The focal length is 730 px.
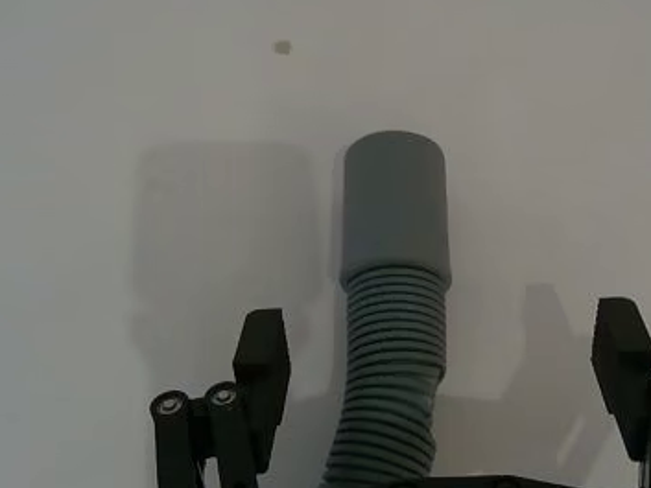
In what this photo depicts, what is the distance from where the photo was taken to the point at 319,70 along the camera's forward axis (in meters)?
0.21

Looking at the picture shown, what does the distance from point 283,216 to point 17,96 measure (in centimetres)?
8.1

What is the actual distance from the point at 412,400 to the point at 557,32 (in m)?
0.13

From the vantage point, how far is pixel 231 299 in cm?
18.4

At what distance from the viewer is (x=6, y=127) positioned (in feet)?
0.67

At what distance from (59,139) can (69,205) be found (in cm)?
2.0

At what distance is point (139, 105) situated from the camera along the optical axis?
207mm

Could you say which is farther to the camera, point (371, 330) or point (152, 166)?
point (152, 166)

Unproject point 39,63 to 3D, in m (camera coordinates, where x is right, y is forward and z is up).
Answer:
(-0.079, 0.211, 0.051)

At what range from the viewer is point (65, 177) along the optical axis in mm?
198

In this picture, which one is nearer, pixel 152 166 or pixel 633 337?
pixel 633 337

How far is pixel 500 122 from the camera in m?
0.20

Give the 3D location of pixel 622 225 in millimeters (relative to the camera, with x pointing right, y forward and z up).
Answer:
(81, 189, 5)

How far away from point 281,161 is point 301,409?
0.223ft

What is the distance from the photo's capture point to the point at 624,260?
18.5 cm

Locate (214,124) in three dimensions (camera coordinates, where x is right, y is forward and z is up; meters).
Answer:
(-0.030, 0.205, 0.033)

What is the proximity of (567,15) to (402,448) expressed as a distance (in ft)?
0.49

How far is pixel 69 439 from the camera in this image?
0.17 metres

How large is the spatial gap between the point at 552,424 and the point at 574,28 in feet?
0.41

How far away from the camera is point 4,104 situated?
0.676 feet
